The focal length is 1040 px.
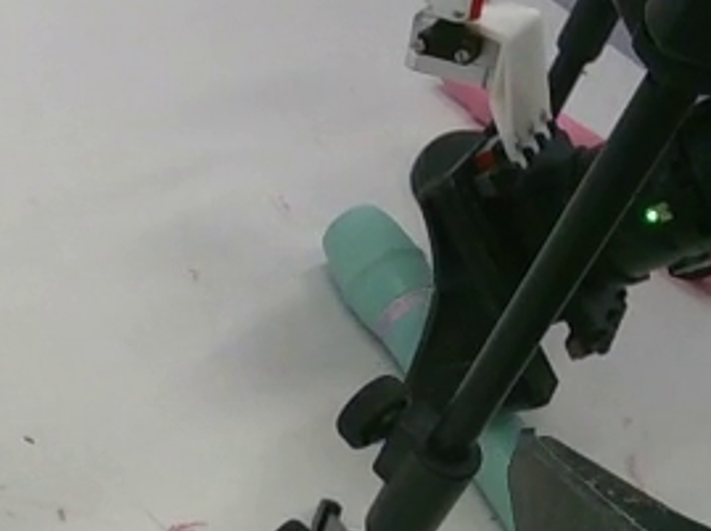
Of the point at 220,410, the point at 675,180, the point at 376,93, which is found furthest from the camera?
the point at 376,93

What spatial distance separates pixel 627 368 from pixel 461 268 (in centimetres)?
19.8

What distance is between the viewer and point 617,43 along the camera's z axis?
86.9cm

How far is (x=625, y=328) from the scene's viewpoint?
59.9cm

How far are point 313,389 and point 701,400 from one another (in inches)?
8.77

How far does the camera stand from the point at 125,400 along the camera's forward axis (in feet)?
1.469

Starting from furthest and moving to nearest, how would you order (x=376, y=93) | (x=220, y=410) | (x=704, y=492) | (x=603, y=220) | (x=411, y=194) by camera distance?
(x=376, y=93) > (x=411, y=194) > (x=704, y=492) > (x=220, y=410) > (x=603, y=220)

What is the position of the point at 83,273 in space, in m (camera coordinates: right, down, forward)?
(-0.133, 0.004, 0.497)

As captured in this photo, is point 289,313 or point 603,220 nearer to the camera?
point 603,220

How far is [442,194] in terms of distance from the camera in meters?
0.407

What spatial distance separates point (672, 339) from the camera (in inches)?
23.79

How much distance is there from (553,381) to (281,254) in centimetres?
18.0

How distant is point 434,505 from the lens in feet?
0.877

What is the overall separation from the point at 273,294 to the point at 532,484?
1.290 ft

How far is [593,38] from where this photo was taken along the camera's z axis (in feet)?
1.864

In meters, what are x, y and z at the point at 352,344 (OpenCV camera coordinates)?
(-0.002, 0.040, 0.518)

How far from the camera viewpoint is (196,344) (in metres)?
0.485

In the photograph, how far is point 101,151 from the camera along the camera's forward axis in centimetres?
56.8

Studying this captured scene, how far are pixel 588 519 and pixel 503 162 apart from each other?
0.302 metres

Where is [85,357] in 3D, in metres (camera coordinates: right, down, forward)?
(-0.122, 0.042, 0.458)

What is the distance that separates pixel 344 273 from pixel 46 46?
25.4cm

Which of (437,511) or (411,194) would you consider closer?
(437,511)
